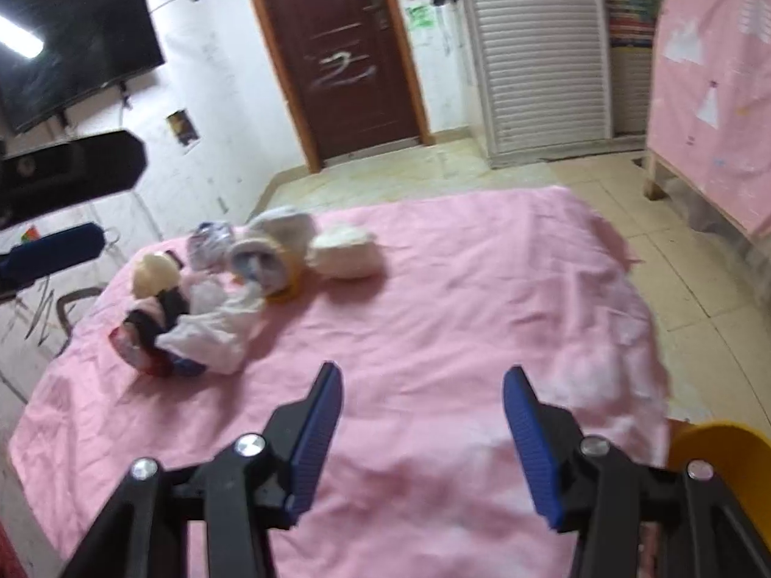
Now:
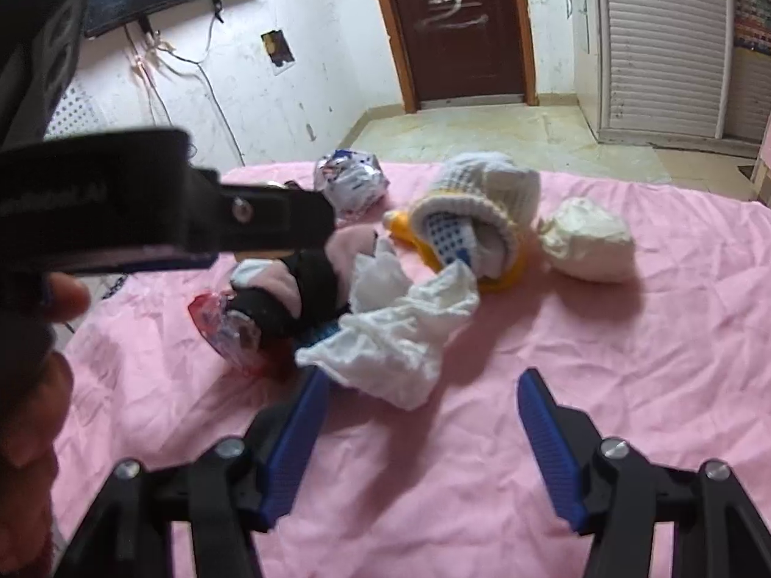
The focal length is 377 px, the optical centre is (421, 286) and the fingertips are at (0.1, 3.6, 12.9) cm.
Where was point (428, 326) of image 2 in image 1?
[233, 322]
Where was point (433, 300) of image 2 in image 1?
[237, 306]
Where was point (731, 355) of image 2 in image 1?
[453, 306]
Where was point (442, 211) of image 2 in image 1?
[241, 252]
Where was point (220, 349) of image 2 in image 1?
[131, 362]
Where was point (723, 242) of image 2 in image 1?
[465, 227]
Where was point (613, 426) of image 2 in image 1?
[346, 366]
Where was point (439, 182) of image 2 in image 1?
[244, 234]
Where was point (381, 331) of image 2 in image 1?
[202, 323]
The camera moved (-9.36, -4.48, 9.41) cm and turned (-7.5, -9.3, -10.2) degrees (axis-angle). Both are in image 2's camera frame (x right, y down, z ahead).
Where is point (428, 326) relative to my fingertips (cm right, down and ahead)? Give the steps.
In image 1: (233, 322)
Lens distortion: too large to triangulate
Depth by eye ≈ 16.1 cm
Right of the camera = (x − centre x) × depth / focal length = (428 − 421) × 16.1 / 377 = 0.3 cm
Down from the camera = (y − centre y) × depth / focal length = (326 − 286) × 16.1 / 377 = 1.7 cm
Offset = (right, down, depth) − fingertips = (0.3, 1.7, 16.1) − (0.1, 3.6, 12.9) = (0.2, -1.9, 3.2) cm
Between the fingers? no
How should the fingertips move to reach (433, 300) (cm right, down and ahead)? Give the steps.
In image 1: (237, 306)
Lens distortion: too large to triangulate
Depth by eye ≈ 16.7 cm
Right of the camera = (x − centre x) × depth / focal length = (433 − 421) × 16.7 / 377 = 0.5 cm
Down from the camera = (y − centre y) × depth / focal length = (300 − 286) × 16.7 / 377 = 0.6 cm
Offset = (right, down, depth) − fingertips = (0.5, 0.6, 16.7) − (0.1, 3.6, 12.9) = (0.4, -3.0, 3.8) cm
Between the fingers? no
